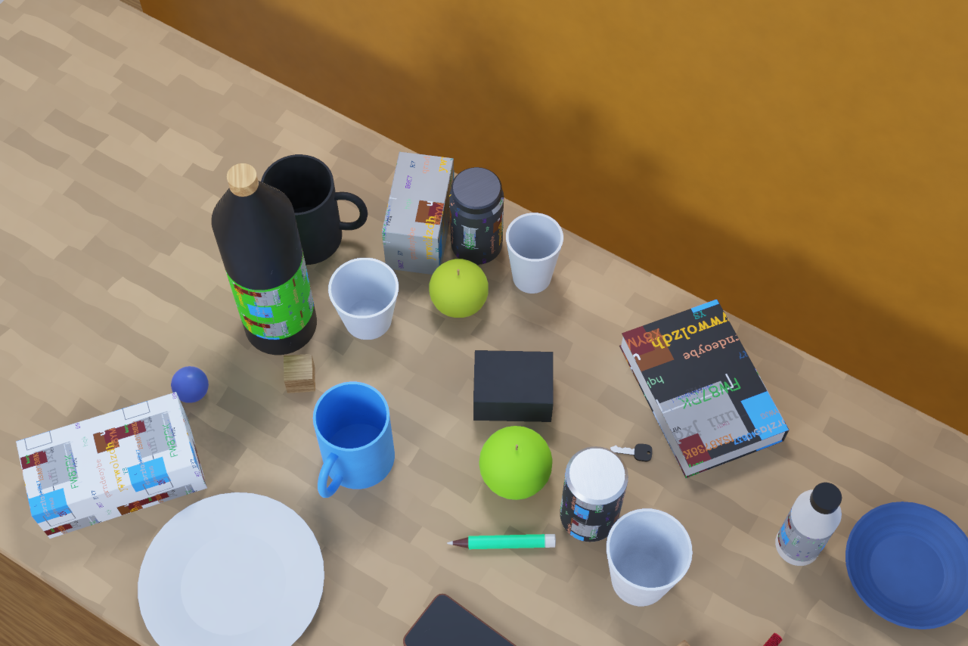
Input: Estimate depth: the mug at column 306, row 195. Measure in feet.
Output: 5.6
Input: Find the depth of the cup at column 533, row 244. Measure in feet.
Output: 5.5
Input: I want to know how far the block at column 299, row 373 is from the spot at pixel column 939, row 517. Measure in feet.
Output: 2.4
